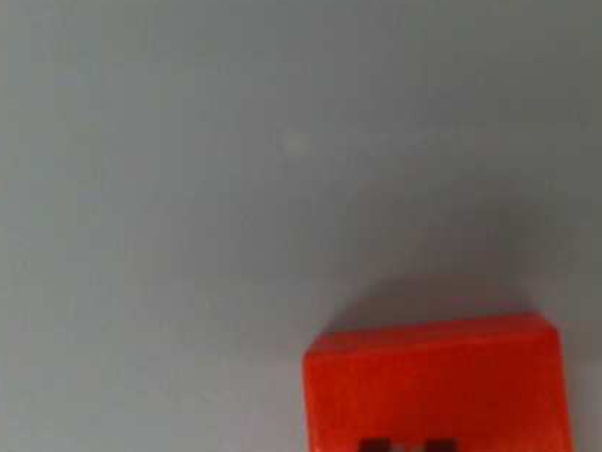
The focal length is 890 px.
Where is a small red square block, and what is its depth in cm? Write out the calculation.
Pixel: (471, 382)
Edge pixels: (308, 432), (565, 409)
Size in the image = sqrt((565 - 308)^2 + (432 - 409)^2) = 258 px
Actual size ≈ 4.3 cm
Distance = focal length * actual size / size in the image = 890 * 4.3 / 258 = 14.8 cm
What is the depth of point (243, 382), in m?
0.171
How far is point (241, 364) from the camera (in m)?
0.172
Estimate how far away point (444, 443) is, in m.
0.146
